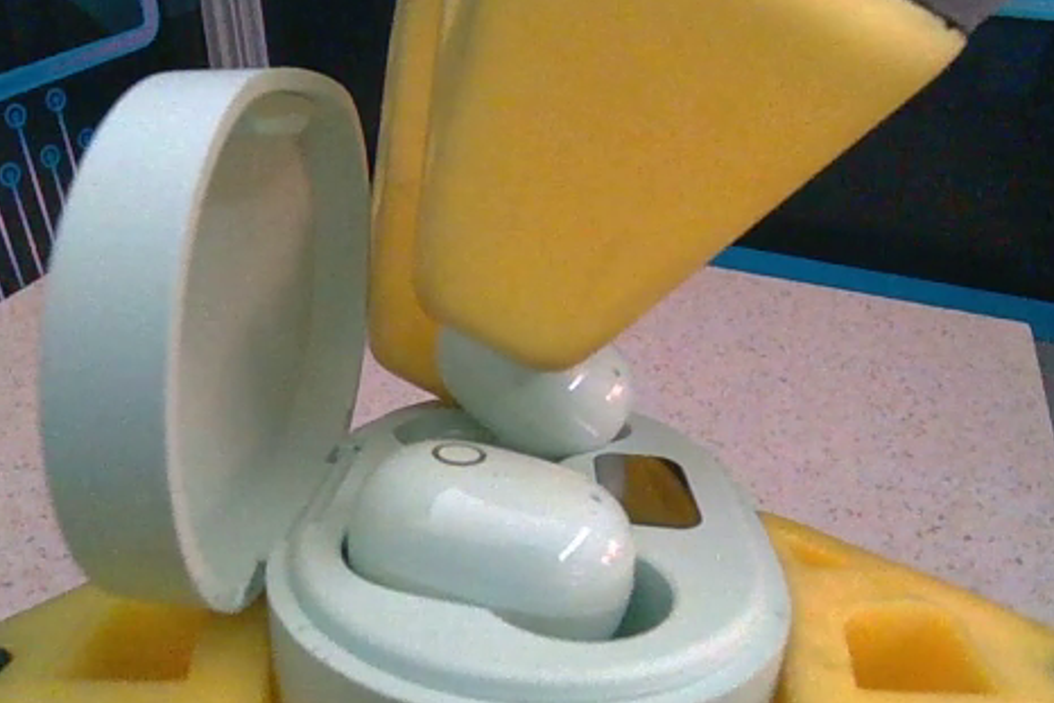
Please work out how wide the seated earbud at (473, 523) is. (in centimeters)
1.2 cm
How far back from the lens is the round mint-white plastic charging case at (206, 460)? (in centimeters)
7.2 cm
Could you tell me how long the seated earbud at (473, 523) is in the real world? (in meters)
0.021 m
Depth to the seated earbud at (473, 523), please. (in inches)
2.5 in
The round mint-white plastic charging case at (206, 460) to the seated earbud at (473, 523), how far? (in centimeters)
2.4 cm
